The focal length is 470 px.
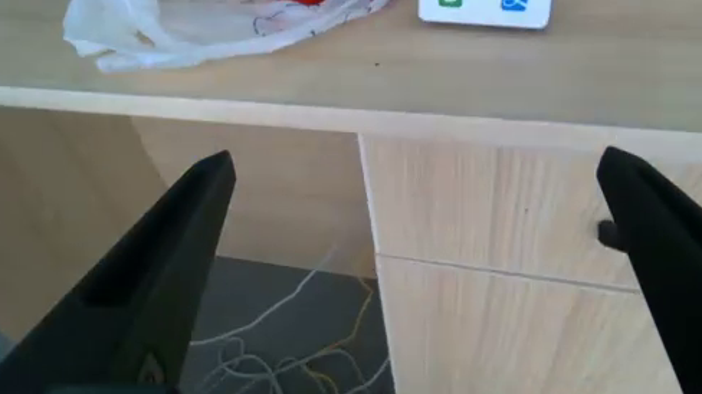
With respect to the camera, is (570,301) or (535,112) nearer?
(535,112)

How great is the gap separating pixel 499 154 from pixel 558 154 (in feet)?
0.111

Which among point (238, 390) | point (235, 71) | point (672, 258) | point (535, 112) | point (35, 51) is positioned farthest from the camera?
point (238, 390)

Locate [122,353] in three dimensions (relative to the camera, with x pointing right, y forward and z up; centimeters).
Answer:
(-3.3, 7.1, -2.2)

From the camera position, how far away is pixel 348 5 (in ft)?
1.146

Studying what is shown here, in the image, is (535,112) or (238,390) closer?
(535,112)

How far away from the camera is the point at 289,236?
46.36 inches

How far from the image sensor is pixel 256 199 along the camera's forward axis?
1100 mm

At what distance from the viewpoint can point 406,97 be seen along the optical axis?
0.278 m

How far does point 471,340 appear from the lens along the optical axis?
1.582ft

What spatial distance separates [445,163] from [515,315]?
0.666 feet

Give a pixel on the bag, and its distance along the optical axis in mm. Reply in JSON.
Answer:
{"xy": [173, 19], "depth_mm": 353}

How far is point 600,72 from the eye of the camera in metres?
0.266

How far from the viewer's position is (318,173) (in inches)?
38.28

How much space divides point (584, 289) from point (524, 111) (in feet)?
0.609

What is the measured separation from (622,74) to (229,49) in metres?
0.248

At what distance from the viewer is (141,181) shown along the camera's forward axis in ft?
3.810

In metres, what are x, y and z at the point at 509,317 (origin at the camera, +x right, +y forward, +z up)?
(0.147, 0.429, -0.111)
